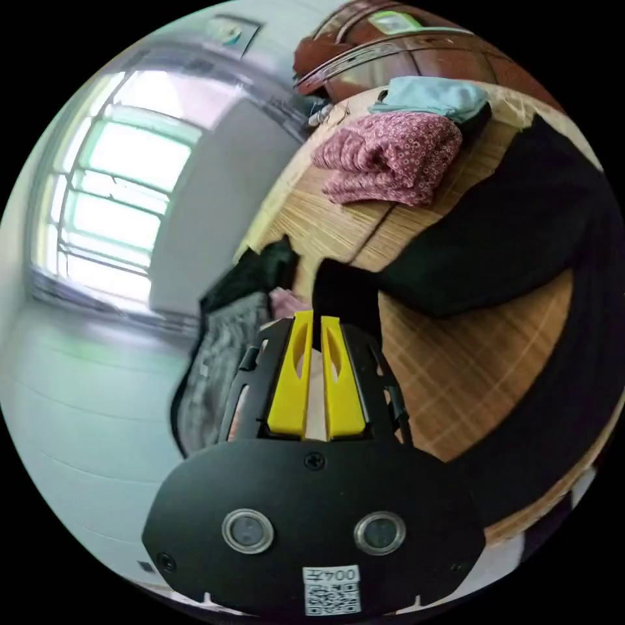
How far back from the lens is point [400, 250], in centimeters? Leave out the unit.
38
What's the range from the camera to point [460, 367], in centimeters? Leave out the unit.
26
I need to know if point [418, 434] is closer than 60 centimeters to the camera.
Yes.
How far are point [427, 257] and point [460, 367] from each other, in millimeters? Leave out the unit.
225
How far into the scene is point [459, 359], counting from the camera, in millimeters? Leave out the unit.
263
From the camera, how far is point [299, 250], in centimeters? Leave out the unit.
67
